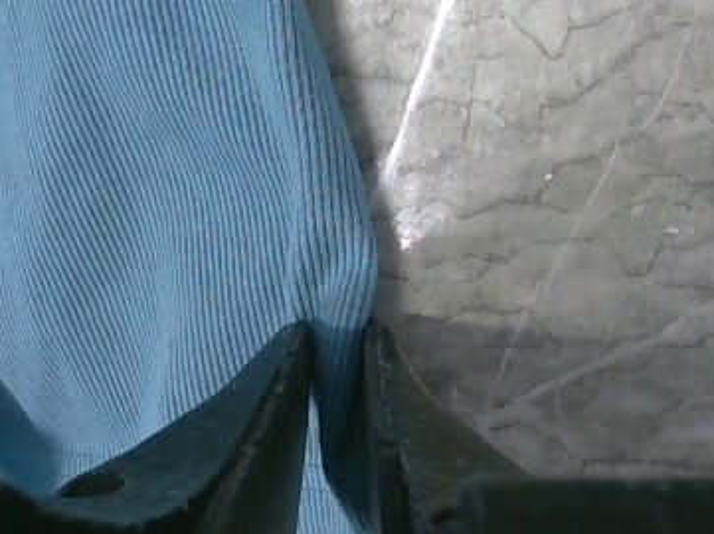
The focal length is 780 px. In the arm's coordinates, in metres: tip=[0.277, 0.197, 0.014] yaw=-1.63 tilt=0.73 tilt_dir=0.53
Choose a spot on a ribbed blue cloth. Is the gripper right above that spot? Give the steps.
Ribbed blue cloth: pixel (36, 173)
Spot straight below the gripper: (337, 343)
Offset right in the picture: about -0.076 m
Offset up in the picture: about 0.028 m
Picture right, in the arm's axes = (cos(yaw), sin(yaw)) = (cos(-1.63), sin(-1.63)) = (-0.059, -0.998)
Picture up, in the arm's axes = (-sin(yaw), cos(yaw)) = (0.998, -0.059)
Move = offset right * picture right + offset up * picture up = -0.076 * (-0.059, -0.998) + 0.028 * (0.998, -0.059) = (0.032, 0.074) m
New position = tip + move = (0.277, 0.197) + (0.032, 0.074) = (0.309, 0.271) m
Length of the move = sqrt(0.032^2 + 0.074^2) = 0.081 m
Lined up (within 0.02 m)? 0.081 >= 0.02, so no
